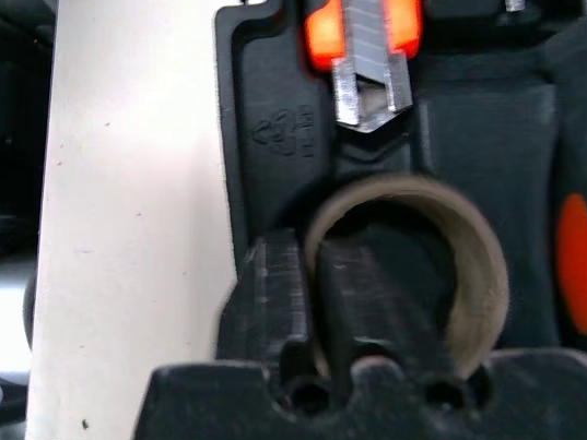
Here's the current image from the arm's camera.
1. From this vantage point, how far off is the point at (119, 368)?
~118mm
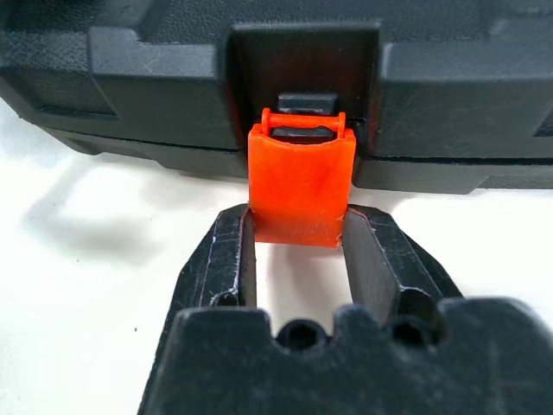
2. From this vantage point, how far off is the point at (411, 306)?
~64mm
